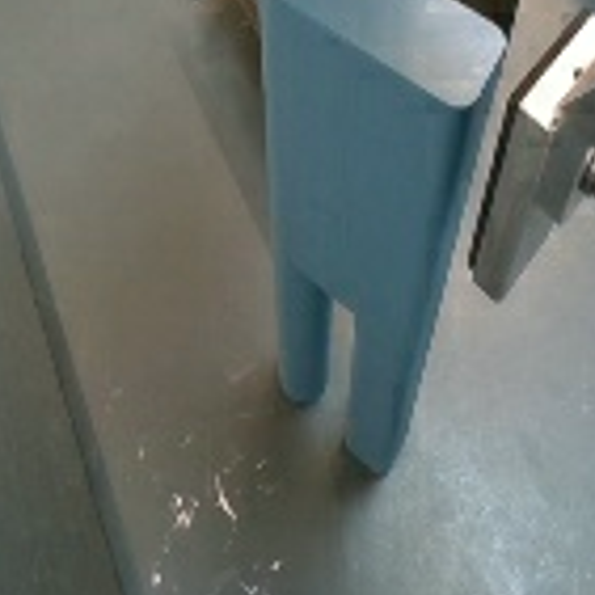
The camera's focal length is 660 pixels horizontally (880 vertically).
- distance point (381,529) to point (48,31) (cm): 25
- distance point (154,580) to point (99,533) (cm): 2
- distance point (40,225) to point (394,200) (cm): 20
